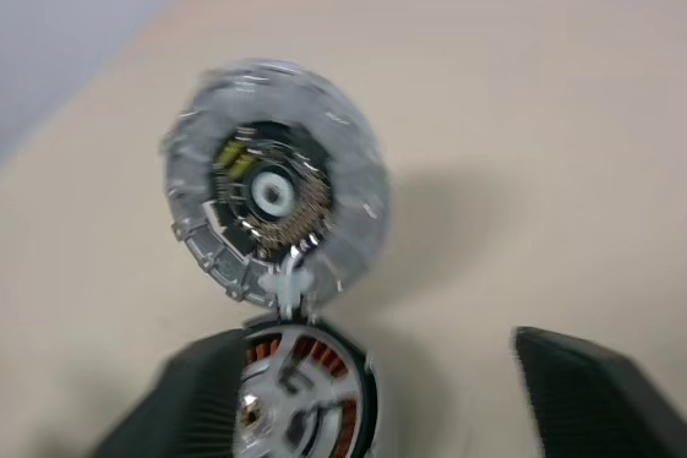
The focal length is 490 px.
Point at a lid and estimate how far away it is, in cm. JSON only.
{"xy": [279, 190], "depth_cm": 18.0}
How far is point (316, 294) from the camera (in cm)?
18.6
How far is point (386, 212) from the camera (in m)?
0.165
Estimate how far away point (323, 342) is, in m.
0.182
